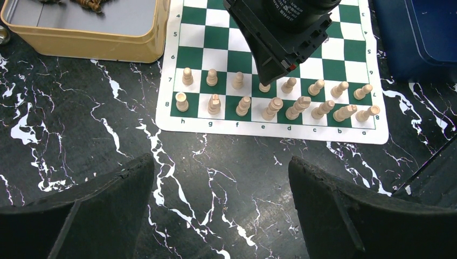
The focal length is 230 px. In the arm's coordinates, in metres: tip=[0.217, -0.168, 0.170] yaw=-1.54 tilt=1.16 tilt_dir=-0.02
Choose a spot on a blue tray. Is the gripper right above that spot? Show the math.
Blue tray: at (416, 21)
Going straight down, the gripper lands at: (209, 179)
Offset right in the picture ≈ 0.281 m
Offset up in the picture ≈ 0.210 m
Picture right, in the arm's axes = (cos(yaw), sin(yaw)) = (cos(-1.54), sin(-1.54)) = (0.031, -1.000)
Picture up, in the arm's axes = (-sin(yaw), cos(yaw)) = (1.000, 0.031)
Move = offset right × picture right + offset up × picture up = 0.281 × (0.031, -1.000) + 0.210 × (1.000, 0.031) = (0.219, -0.274) m
Target = tip + move = (0.217, -0.168) + (0.219, -0.274) = (0.436, -0.442) m
Distance to move = √(0.219² + (-0.274)²) = 0.351 m
Lined up (within 0.02 m)? 0.351 ≥ 0.02, so no
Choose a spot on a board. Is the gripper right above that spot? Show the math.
Board: at (205, 43)
Going straight down, the gripper lands at: (209, 179)
Offset right in the picture ≈ -0.010 m
Offset up in the picture ≈ 0.200 m
Picture right, in the arm's axes = (cos(yaw), sin(yaw)) = (cos(-1.54), sin(-1.54)) = (0.031, -1.000)
Picture up, in the arm's axes = (-sin(yaw), cos(yaw)) = (1.000, 0.031)
Move = offset right × picture right + offset up × picture up = -0.010 × (0.031, -1.000) + 0.200 × (1.000, 0.031) = (0.200, 0.016) m
Target = tip + move = (0.217, -0.168) + (0.200, 0.016) = (0.417, -0.152) m
Distance to move = √(0.200² + 0.016²) = 0.201 m
Lined up (within 0.02 m)? 0.201 ≥ 0.02, so no
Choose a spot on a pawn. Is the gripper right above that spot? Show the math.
Pawn: at (337, 91)
Going straight down, the gripper lands at: (209, 179)
Offset right in the picture ≈ 0.183 m
Offset up in the picture ≈ 0.125 m
Picture right, in the arm's axes = (cos(yaw), sin(yaw)) = (cos(-1.54), sin(-1.54)) = (0.031, -1.000)
Picture up, in the arm's axes = (-sin(yaw), cos(yaw)) = (1.000, 0.031)
Move = offset right × picture right + offset up × picture up = 0.183 × (0.031, -1.000) + 0.125 × (1.000, 0.031) = (0.131, -0.179) m
Target = tip + move = (0.217, -0.168) + (0.131, -0.179) = (0.348, -0.347) m
Distance to move = √(0.131² + (-0.179)²) = 0.222 m
Lined up (within 0.02 m)? 0.222 ≥ 0.02, so no
